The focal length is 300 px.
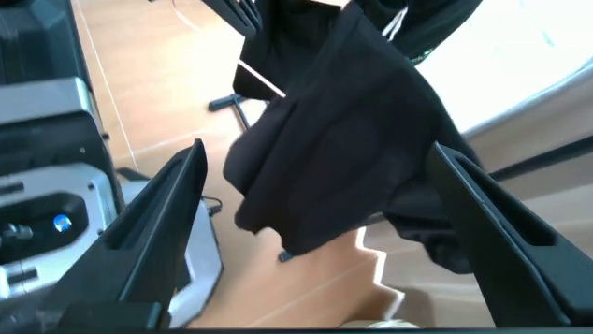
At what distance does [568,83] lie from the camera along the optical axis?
1.676 feet

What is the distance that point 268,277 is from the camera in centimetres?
121.6

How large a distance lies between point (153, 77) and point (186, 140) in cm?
35.2

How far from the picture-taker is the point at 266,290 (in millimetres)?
1198

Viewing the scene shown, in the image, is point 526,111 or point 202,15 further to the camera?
point 202,15

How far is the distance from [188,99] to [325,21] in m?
0.981

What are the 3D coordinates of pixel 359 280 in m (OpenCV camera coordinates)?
(0.273, 0.483, 1.284)

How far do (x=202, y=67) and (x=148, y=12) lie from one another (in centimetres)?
40.3

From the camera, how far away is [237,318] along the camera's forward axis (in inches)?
45.30

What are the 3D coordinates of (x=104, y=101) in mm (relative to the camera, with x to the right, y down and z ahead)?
(-834, -285, 1306)

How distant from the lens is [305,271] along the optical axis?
1249 mm

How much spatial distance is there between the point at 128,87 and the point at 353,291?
4.356ft

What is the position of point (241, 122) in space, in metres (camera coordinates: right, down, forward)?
(-0.248, -0.206, 1.401)

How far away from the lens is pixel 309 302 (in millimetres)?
1216

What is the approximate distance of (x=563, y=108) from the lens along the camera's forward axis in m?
0.532

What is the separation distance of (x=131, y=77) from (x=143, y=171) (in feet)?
1.494

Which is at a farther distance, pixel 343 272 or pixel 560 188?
pixel 343 272

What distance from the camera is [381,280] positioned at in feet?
4.362

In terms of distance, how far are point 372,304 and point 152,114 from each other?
4.119ft

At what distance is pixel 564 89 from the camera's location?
0.517 m

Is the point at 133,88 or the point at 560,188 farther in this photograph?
the point at 133,88
